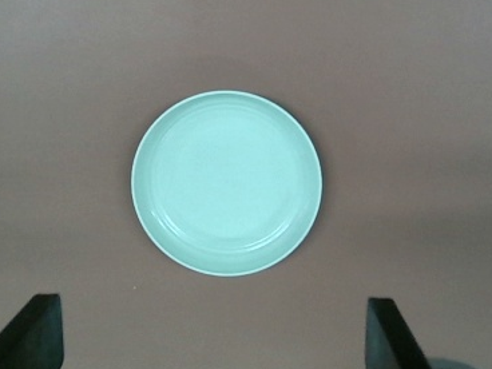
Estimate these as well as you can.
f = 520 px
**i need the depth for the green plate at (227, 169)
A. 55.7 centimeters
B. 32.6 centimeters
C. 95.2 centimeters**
A.

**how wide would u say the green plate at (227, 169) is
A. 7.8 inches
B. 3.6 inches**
A.

